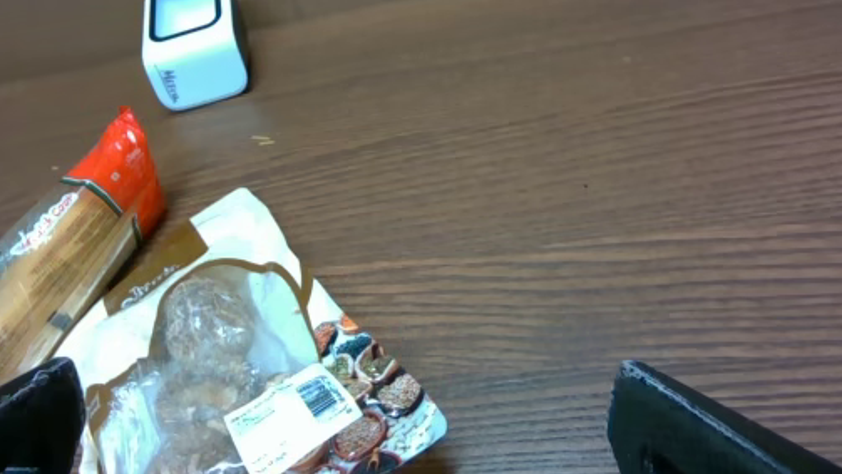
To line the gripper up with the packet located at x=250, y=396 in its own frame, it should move 4 centimetres left and 11 centimetres down.
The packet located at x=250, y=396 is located 16 centimetres from the end effector's fingertips.
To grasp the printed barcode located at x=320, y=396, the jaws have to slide left.
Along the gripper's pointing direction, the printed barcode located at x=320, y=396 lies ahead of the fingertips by 10 centimetres.
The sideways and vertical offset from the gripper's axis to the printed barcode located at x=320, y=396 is 1 centimetre to the left and 10 centimetres down.
